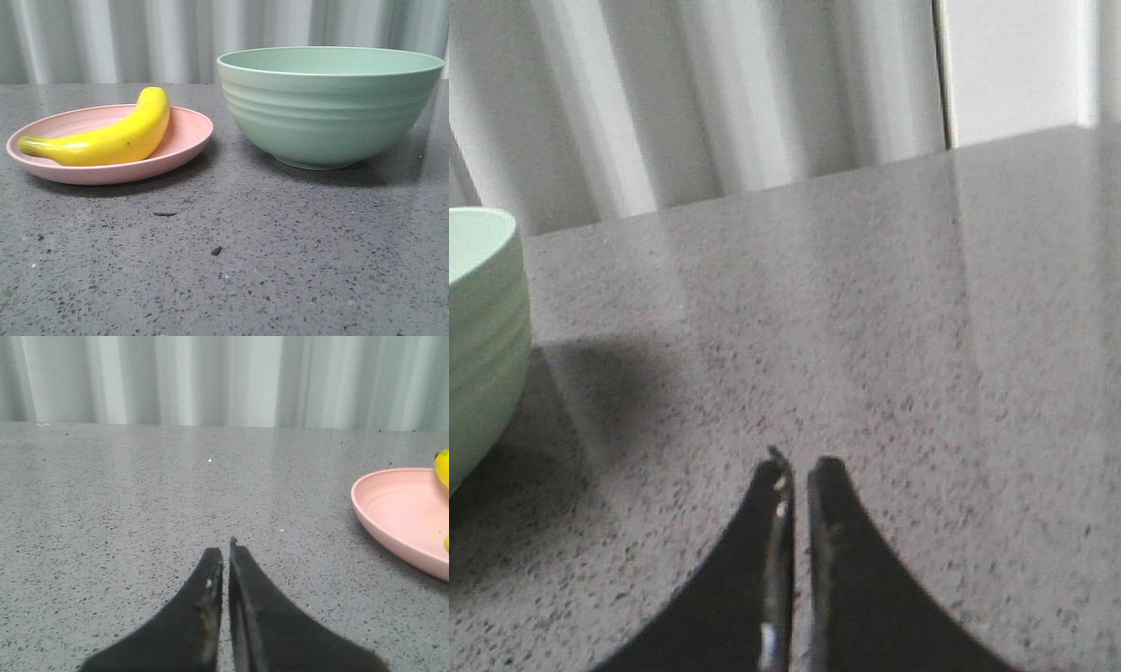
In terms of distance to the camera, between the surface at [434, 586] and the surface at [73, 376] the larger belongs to the surface at [73, 376].
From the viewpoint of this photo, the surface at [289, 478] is 43 cm away.
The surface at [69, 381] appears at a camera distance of 67 cm.
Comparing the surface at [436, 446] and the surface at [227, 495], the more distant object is the surface at [436, 446].
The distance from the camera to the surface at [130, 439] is 59 cm.
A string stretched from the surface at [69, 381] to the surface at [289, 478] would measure 49 cm.
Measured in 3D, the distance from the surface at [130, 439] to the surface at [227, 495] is 28 cm.
